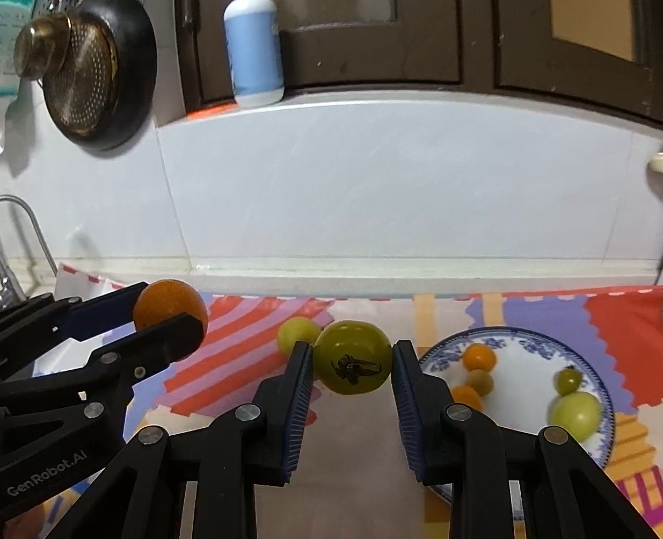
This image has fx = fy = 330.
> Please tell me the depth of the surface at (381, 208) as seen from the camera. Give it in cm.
36.3 centimetres
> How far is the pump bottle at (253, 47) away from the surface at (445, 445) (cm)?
36.9 centimetres
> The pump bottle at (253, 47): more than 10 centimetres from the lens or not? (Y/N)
Y
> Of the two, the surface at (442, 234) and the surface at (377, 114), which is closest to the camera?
the surface at (377, 114)
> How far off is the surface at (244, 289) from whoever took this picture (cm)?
43.7 centimetres
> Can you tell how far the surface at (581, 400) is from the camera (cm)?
20.7 centimetres
